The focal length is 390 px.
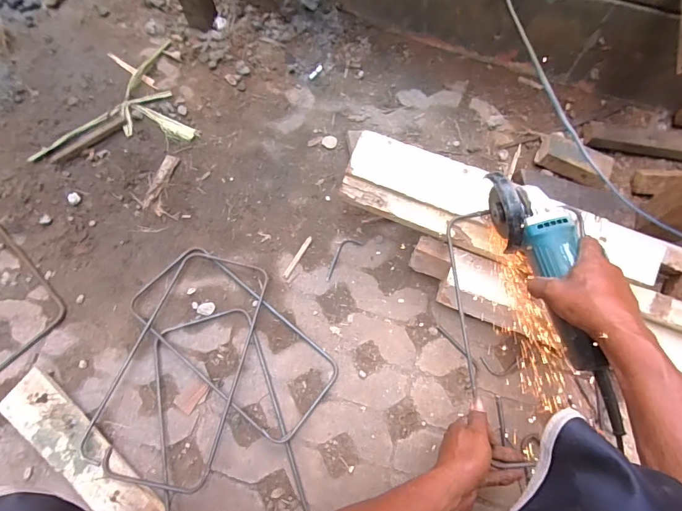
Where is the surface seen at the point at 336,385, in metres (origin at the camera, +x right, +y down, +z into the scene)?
(-0.007, 0.211, 0.637)

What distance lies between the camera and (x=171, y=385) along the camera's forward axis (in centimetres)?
63.2

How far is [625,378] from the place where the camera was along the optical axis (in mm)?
376

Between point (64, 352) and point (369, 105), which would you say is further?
point (369, 105)

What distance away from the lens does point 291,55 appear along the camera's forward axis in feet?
2.790

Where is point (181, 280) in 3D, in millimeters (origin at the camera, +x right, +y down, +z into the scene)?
(-281, 44, 689)

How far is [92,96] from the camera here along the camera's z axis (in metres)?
0.826

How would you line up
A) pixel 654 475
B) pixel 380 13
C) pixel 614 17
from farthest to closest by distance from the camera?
pixel 380 13
pixel 614 17
pixel 654 475

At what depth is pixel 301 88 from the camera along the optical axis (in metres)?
0.834

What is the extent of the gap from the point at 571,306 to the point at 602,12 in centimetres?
58.6

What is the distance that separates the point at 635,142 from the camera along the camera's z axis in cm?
76.1

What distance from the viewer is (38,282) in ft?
2.270

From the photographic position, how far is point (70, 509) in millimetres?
304

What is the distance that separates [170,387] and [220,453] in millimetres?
131

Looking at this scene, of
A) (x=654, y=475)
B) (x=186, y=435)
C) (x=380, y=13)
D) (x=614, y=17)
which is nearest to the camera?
(x=654, y=475)

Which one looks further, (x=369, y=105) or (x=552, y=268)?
(x=369, y=105)

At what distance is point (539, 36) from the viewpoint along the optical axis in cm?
76.2

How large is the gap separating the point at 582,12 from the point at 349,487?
89.0 cm

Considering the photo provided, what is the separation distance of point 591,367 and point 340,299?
37.6 centimetres

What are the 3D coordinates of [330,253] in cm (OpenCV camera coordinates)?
(-2.0, -0.4, 71.6)

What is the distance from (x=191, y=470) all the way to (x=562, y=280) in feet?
1.917

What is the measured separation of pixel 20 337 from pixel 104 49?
62.1 cm

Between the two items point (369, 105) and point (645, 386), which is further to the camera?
point (369, 105)
